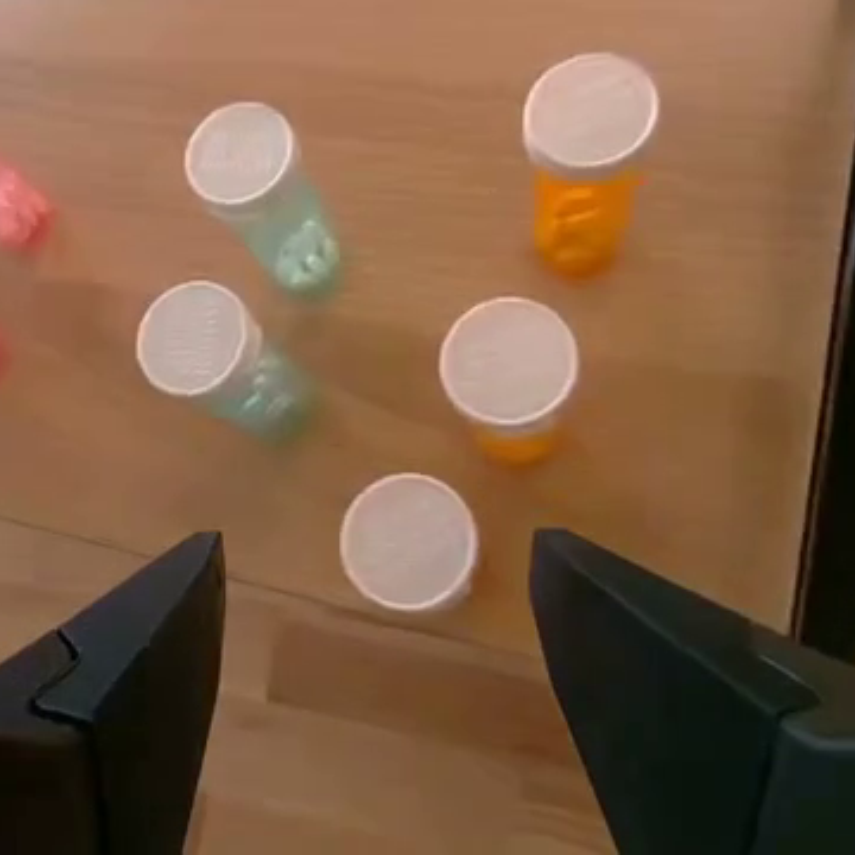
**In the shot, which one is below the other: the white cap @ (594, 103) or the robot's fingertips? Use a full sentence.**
In the shot, the robot's fingertips are below the white cap @ (594, 103).

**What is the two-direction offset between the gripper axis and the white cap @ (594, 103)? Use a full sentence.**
In the wrist camera view, aligning the jaws with the white cap @ (594, 103) takes a move of 0.046 meters to the right and 0.063 meters up.

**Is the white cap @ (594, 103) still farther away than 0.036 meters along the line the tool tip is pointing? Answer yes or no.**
yes

